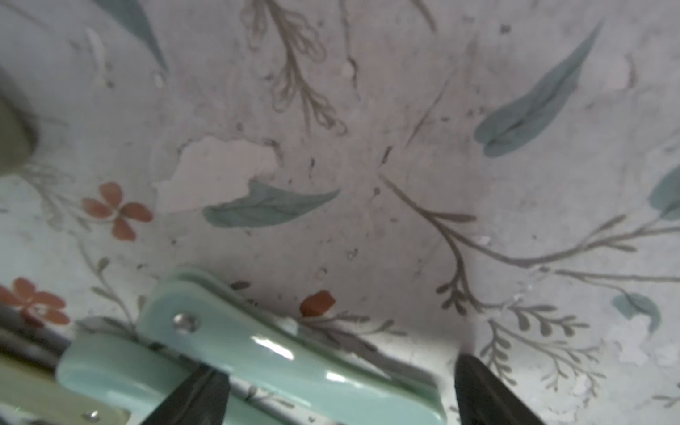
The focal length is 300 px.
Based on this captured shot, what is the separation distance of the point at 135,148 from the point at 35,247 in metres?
0.04

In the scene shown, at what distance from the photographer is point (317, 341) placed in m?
0.09

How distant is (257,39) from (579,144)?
6.6 centimetres

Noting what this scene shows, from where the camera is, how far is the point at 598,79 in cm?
5.4

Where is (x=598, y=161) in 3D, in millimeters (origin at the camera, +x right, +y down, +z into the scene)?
(54, -10, 61)

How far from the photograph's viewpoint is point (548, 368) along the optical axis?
0.09 metres

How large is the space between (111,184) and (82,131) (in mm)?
12

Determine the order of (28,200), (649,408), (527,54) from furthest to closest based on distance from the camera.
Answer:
(649,408)
(28,200)
(527,54)

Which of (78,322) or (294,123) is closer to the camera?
(294,123)

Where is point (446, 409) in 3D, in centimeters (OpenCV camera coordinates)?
(3.6, 6.2, 10.2)

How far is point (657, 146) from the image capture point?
0.06 m

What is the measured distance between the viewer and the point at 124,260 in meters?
0.08

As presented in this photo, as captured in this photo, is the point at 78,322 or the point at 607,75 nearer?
the point at 607,75

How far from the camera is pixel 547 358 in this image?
0.294 feet

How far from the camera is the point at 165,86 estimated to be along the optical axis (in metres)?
0.06

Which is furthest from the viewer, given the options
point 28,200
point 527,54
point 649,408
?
point 649,408

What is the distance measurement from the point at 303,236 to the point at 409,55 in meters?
0.04

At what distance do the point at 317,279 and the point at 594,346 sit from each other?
83mm

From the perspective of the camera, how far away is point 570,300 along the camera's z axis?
0.259 feet

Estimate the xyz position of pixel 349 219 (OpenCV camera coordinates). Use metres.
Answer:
(0.002, 0.001, 0.071)

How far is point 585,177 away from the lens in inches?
2.49

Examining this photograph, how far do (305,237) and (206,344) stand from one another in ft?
0.14

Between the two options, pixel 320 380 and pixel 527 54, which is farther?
pixel 320 380
